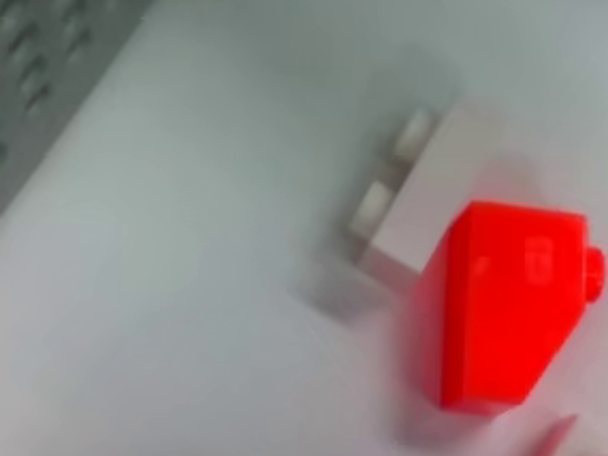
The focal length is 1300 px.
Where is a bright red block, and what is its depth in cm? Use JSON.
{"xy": [523, 280], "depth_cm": 20.0}
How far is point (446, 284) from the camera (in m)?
0.208
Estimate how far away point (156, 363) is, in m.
0.204
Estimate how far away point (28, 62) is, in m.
0.166
